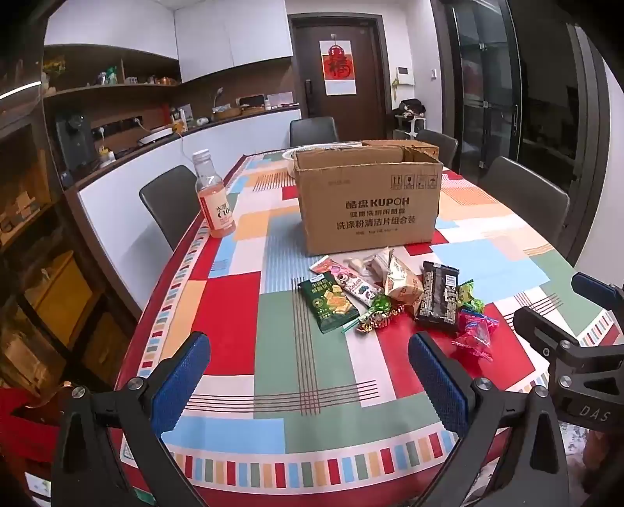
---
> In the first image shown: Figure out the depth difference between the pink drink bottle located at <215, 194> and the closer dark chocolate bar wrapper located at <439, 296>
170 millimetres
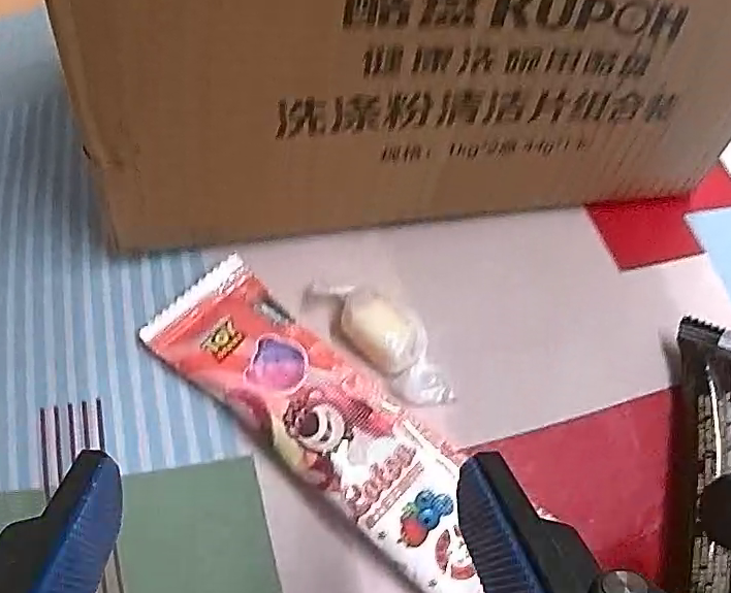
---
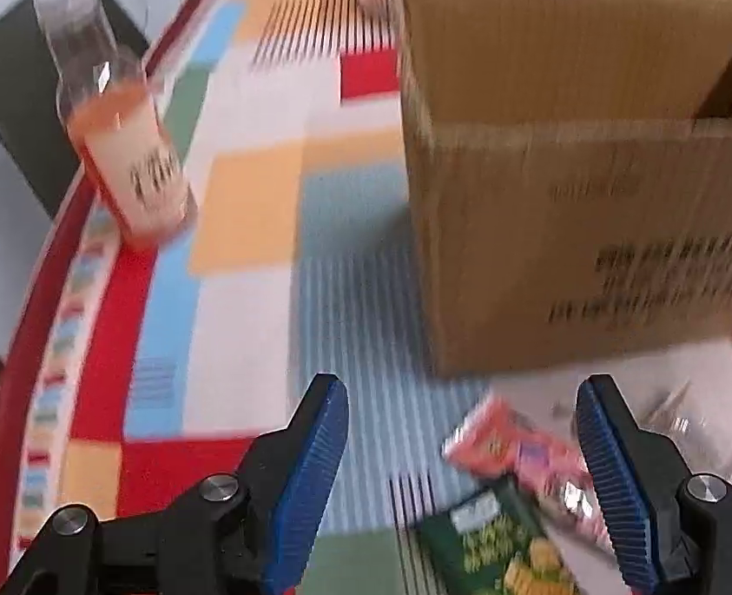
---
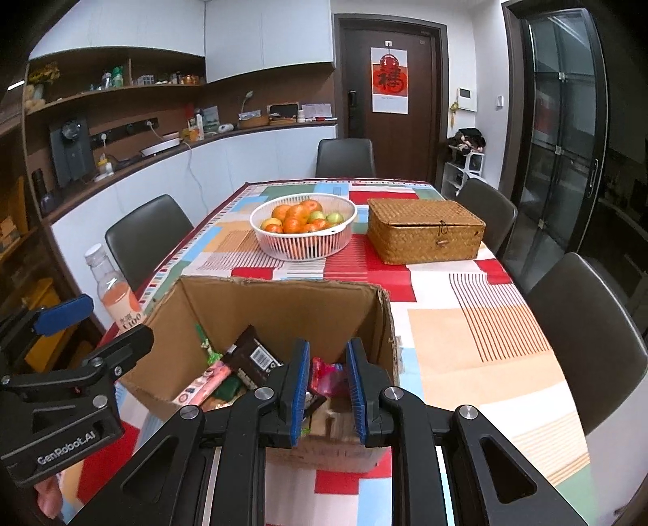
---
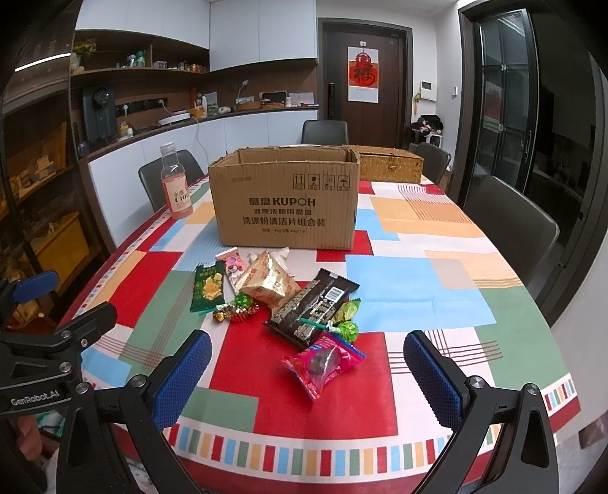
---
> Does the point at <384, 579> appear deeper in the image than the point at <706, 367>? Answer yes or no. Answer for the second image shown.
No
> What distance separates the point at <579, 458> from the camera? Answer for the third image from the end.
226 millimetres
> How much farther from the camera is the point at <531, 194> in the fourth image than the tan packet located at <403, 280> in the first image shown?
936 millimetres
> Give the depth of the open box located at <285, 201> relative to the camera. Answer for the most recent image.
345 millimetres
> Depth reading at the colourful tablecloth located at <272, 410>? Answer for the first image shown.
214 millimetres
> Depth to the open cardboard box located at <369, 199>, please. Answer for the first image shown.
343 millimetres
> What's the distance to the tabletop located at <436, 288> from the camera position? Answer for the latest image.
315 millimetres
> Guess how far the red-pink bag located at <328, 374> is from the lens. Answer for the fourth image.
277 millimetres
